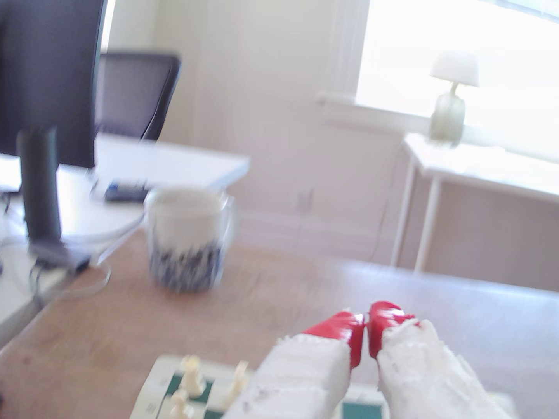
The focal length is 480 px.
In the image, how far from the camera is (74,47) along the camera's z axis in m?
0.463

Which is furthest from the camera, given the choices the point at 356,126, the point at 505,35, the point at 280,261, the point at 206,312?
the point at 356,126

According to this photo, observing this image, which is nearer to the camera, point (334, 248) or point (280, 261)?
point (280, 261)

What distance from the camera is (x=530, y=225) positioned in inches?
76.03

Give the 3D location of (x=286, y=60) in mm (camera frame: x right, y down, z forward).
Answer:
(20, -645, 1988)

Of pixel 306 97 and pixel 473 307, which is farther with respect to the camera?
pixel 306 97

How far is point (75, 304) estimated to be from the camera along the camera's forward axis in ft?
1.350

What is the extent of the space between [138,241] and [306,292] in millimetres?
199

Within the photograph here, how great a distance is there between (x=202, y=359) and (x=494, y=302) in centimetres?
32.3

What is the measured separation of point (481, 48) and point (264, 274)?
167.3 cm

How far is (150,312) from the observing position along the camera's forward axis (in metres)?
0.421

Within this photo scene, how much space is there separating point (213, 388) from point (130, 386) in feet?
0.222

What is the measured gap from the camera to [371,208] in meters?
2.157

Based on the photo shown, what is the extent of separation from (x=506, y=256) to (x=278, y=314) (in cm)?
189.2

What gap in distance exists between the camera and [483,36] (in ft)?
5.641

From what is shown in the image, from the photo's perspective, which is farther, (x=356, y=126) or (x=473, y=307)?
(x=356, y=126)

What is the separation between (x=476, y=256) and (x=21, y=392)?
207.7cm

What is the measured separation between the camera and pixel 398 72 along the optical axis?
74.15 inches

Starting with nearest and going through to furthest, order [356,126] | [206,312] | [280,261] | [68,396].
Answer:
[68,396], [206,312], [280,261], [356,126]

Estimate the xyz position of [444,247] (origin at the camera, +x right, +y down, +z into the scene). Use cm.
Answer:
(74.1, 17.1, 206.6)

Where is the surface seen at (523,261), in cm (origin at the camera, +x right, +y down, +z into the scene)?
(113.6, 24.4, 200.4)

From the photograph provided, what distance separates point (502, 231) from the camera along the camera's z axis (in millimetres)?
1973

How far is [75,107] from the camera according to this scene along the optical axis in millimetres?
490
